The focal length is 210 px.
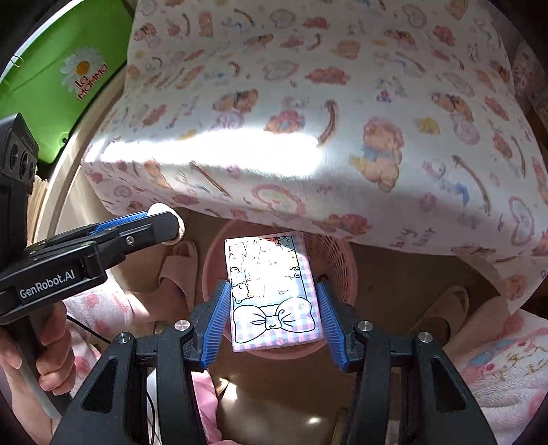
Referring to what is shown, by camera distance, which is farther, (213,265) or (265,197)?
(213,265)

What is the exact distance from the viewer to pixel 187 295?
19.75 inches

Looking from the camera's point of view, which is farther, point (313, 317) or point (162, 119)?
point (162, 119)

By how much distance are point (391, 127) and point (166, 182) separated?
176mm

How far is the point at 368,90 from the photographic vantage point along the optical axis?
0.375 ft

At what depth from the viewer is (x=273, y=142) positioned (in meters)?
0.12

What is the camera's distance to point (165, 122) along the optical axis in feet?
0.52

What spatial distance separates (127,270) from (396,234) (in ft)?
1.91

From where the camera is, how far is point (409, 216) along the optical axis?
10.1 cm

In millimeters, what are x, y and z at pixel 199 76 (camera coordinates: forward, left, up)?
(175, 82, 168)

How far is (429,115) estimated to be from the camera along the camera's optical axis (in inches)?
3.84

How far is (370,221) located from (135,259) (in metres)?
0.56

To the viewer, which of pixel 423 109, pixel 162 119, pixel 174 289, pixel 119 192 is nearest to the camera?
pixel 423 109

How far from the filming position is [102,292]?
30.2 cm

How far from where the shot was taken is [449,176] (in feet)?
0.28

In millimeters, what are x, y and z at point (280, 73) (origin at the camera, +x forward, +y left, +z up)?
(140, -5, 131)

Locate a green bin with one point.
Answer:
(51, 92)

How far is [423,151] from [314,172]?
0.07m
